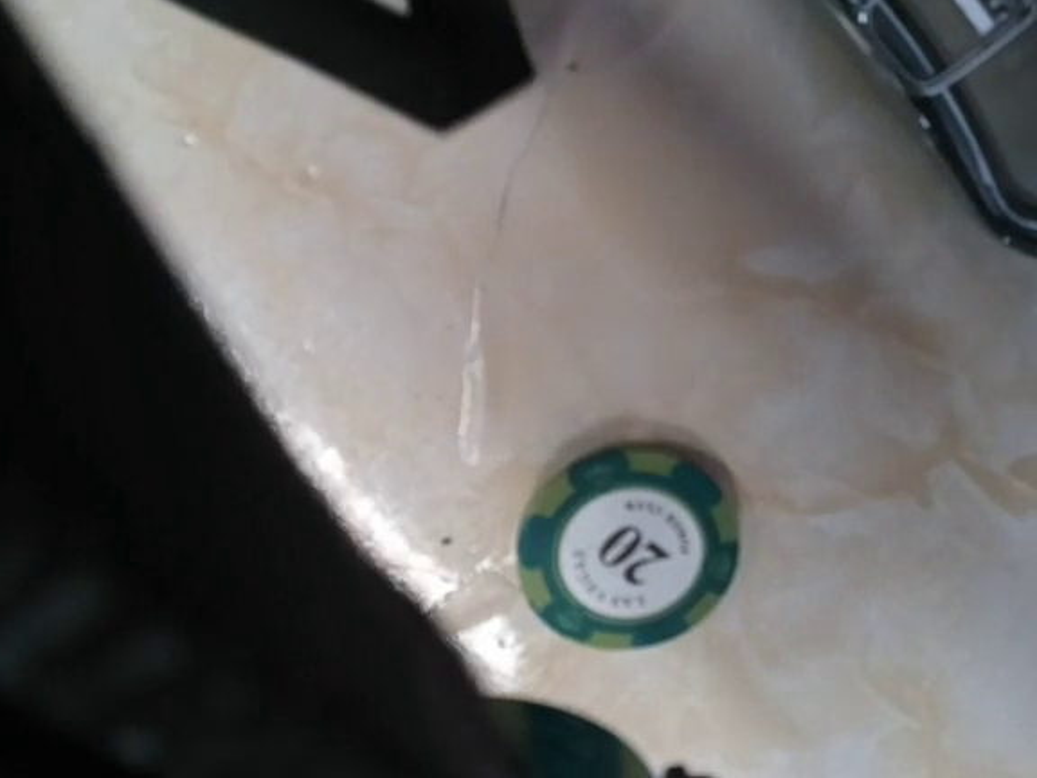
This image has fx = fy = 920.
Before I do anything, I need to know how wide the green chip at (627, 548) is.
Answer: 4.0 centimetres
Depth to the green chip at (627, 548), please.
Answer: 16.1 centimetres
